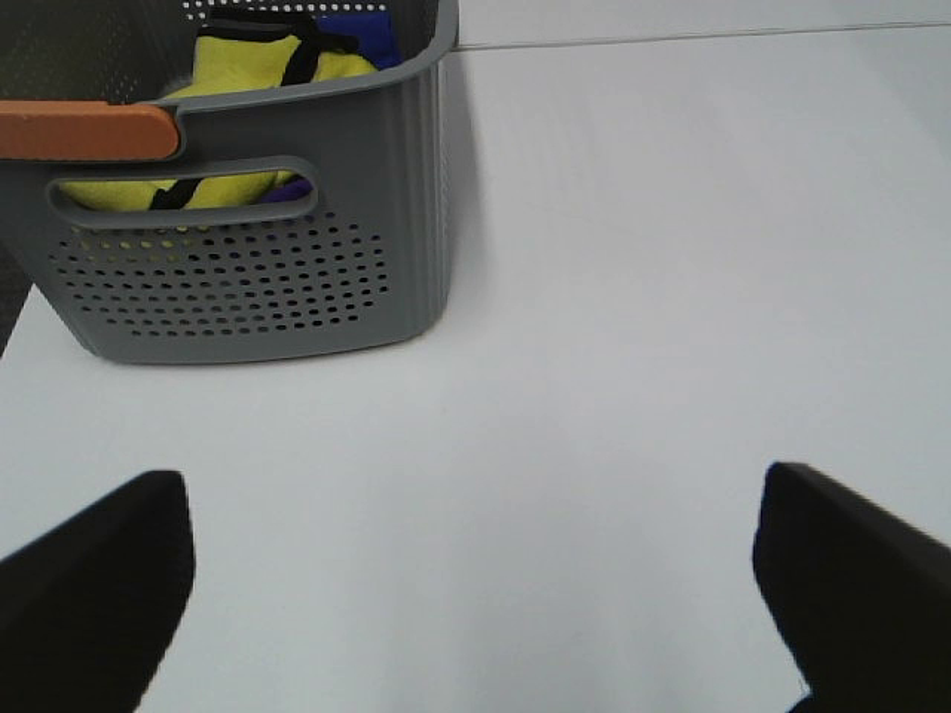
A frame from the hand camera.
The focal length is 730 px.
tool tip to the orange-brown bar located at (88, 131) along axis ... 196 mm
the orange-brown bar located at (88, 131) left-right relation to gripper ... Left
